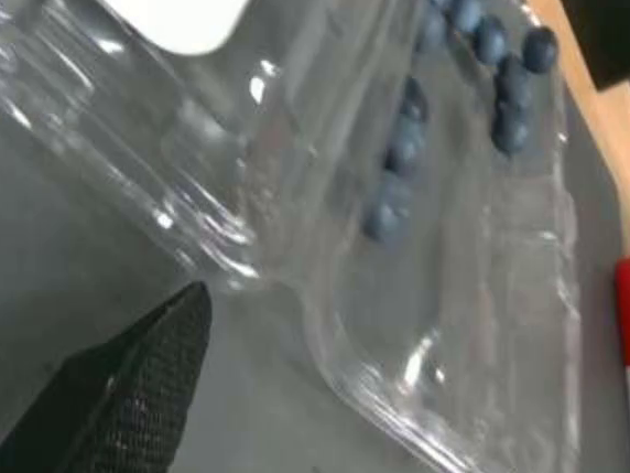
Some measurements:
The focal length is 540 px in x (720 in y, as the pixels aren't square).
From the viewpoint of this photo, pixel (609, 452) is 32 centimetres away.
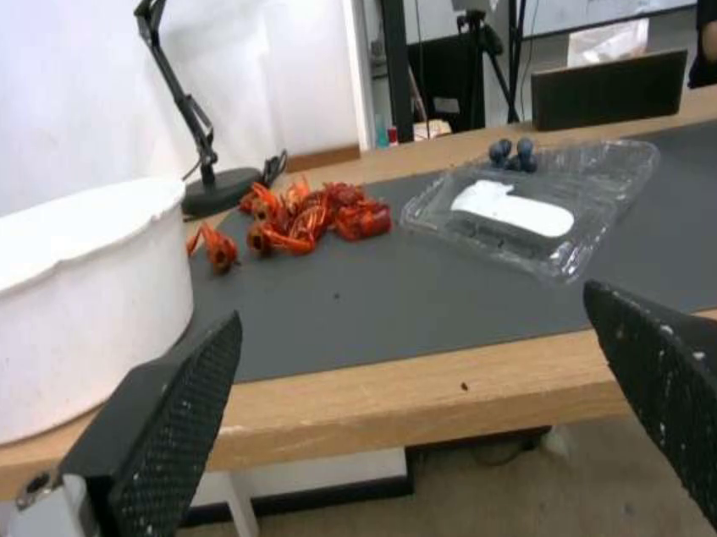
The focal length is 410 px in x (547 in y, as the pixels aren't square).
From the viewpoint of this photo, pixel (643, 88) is 68 centimetres away.
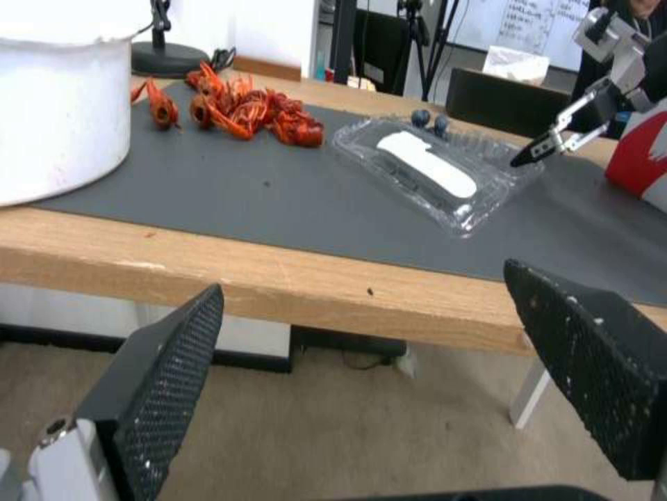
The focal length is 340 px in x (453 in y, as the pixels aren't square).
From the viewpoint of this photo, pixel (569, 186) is 50 centimetres away.
